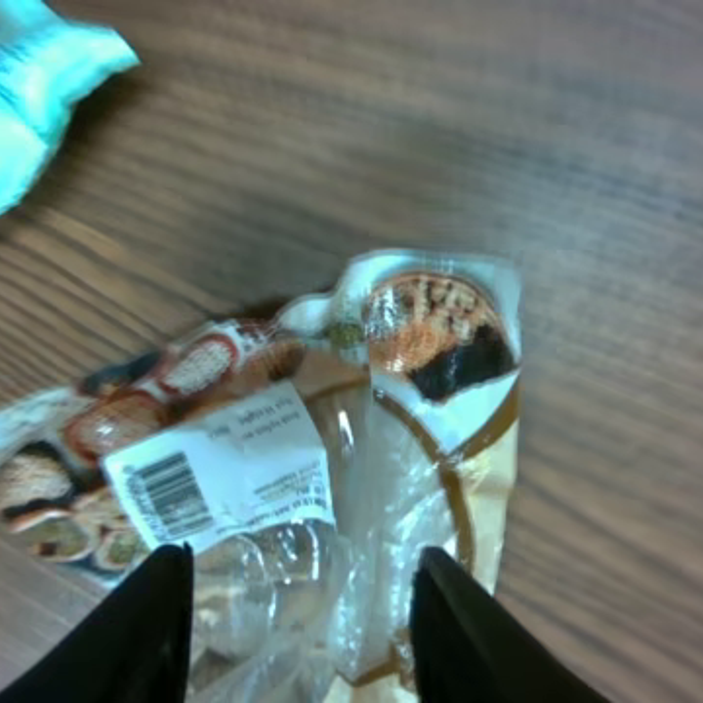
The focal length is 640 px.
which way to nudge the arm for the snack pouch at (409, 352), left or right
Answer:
right
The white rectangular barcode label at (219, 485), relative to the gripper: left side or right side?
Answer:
left
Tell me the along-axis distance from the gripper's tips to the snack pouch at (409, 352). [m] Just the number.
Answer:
0.078
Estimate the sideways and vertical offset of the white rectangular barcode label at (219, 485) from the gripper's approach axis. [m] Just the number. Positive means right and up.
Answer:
[-0.020, -0.022]
